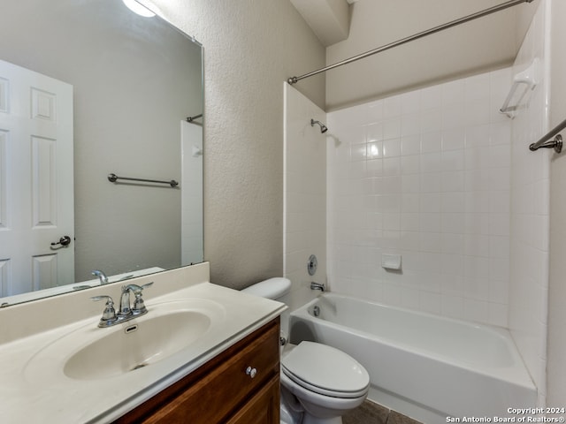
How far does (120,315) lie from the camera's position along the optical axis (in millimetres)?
750

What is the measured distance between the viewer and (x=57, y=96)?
74 centimetres

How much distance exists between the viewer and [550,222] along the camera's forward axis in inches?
39.7

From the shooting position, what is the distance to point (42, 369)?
52cm

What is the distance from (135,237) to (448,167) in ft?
6.54

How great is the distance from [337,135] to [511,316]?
1.79 meters

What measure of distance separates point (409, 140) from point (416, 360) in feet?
4.92

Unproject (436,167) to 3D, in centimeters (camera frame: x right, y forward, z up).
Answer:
(114, 173, 33)

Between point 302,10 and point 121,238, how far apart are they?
79.4 inches

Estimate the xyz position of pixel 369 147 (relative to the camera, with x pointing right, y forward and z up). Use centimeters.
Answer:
(74, 199, 55)

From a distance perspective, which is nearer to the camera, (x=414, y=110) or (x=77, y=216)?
(x=77, y=216)

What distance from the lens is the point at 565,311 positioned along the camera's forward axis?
0.86 metres

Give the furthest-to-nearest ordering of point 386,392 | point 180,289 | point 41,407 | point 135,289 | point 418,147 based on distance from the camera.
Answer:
point 418,147
point 386,392
point 180,289
point 135,289
point 41,407

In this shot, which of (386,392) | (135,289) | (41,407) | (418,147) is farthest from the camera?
(418,147)

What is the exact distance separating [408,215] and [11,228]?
83.0 inches

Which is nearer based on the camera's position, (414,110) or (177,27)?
(177,27)

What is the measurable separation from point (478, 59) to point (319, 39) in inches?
48.7

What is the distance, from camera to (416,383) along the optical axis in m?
1.28

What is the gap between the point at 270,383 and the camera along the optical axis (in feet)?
2.55

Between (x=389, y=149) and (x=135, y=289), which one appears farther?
(x=389, y=149)

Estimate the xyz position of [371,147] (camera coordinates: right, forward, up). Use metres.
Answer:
(0.75, 1.98, 0.54)

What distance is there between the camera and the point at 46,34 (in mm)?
723

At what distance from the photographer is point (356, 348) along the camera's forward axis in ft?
4.72
